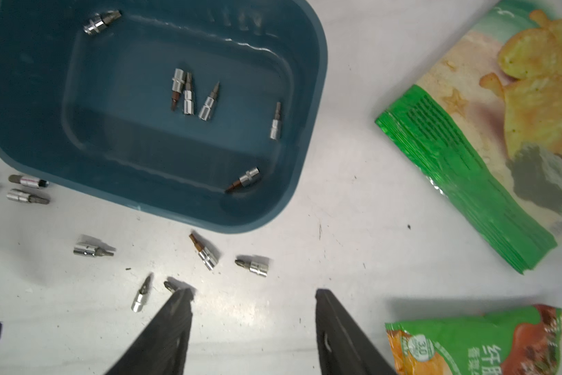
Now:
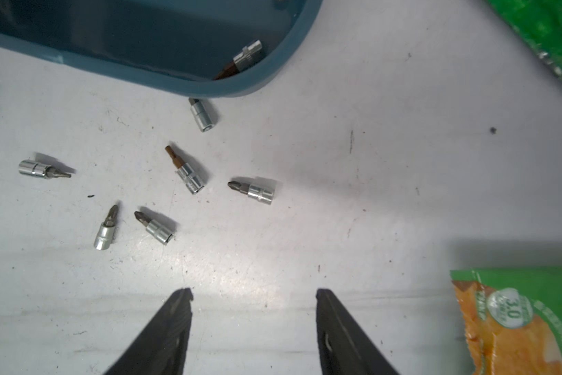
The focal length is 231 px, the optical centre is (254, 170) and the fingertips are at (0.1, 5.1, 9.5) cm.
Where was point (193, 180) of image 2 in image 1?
[210, 260]
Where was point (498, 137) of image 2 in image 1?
[412, 231]
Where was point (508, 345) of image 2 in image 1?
[421, 372]
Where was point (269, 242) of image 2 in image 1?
[264, 303]
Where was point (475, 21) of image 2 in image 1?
[394, 158]
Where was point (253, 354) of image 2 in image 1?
out of view
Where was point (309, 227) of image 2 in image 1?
[293, 291]
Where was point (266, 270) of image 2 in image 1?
[262, 323]
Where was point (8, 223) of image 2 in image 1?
[56, 290]
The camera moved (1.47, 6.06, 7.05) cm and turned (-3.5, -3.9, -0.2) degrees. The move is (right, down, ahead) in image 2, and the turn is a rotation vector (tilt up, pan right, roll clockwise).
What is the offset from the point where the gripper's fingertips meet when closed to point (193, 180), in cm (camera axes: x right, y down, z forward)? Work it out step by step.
Same point in image 1: (210, 260)
Lens distortion: small, but non-square pixels can throw off triangulation
Depth ≈ 16.0 cm
Right of the camera = (x - centre x) × depth / focal length = (193 - 254) × 16.0 / 231 = -4.2 cm
Down from the camera = (y - centre y) × depth / focal length = (180 - 170) × 16.0 / 231 = 0.7 cm
From the fingertips = (right, down, depth) - fingertips = (-4.2, 0.7, 16.0) - (0.1, 5.1, 9.5) = (-4.3, -4.4, 6.5) cm
Would the fingertips close on that exact spot? no
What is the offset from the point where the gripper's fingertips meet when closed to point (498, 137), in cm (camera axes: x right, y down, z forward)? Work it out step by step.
Same point in image 1: (412, 231)
Lens distortion: small, but non-square pixels can throw off triangulation
Depth ≈ 14.3 cm
Right of the camera ≈ 15.2 cm
Down from the camera ≈ -1.9 cm
From the fingertips = (right, down, depth) - fingertips = (15.2, -1.9, 14.3) - (0.1, 5.1, 9.5) = (15.1, -7.0, 4.8) cm
Would the fingertips close on that exact spot? no
